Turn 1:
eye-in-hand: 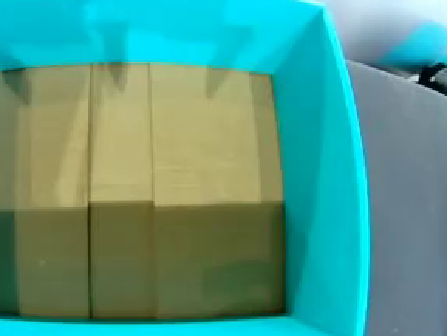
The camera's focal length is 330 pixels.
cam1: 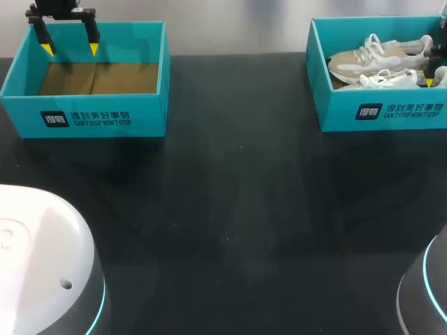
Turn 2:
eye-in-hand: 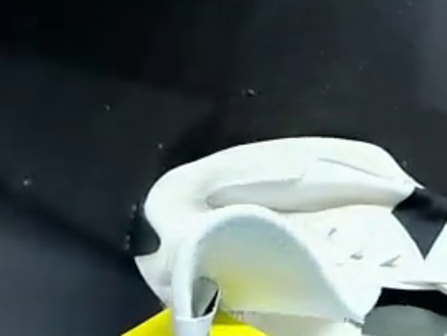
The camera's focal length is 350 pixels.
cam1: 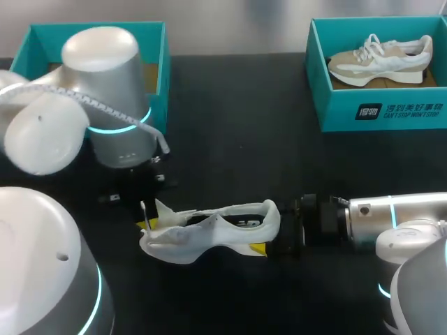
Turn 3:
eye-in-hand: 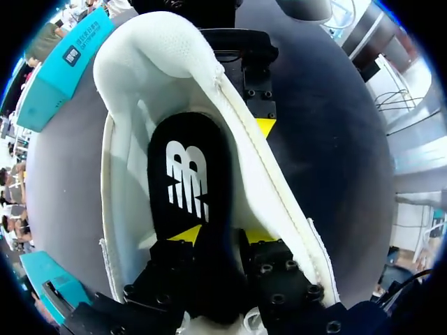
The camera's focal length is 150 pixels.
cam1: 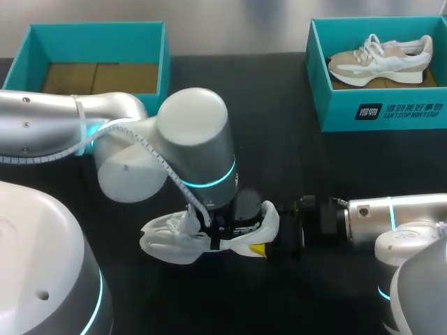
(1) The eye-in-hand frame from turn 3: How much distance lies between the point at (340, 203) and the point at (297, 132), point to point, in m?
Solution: Roughly 0.101 metres
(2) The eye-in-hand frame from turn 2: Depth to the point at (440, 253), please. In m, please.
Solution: Roughly 0.135 metres
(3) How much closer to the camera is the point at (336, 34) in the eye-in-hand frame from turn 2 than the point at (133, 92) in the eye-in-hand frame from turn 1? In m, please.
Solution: 0.155 metres
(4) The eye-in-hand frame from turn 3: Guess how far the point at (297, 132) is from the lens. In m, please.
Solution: Roughly 0.143 metres
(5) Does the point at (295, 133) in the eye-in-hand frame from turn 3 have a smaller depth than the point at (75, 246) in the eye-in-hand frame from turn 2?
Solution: Yes
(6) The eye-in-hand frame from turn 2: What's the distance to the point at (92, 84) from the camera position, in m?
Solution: Roughly 0.181 metres
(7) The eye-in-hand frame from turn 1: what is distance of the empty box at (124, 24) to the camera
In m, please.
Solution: Roughly 0.286 metres
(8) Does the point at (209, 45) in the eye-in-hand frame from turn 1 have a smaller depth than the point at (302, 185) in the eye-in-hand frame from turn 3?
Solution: No
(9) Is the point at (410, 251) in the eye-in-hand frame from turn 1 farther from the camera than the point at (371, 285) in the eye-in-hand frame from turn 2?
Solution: Yes
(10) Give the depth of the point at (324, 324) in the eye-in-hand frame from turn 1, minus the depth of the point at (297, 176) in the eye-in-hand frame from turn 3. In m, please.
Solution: 0.126 metres
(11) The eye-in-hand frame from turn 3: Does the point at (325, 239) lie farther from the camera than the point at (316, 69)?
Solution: No
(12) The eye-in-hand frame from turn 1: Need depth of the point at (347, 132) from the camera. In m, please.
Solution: Roughly 0.257 metres
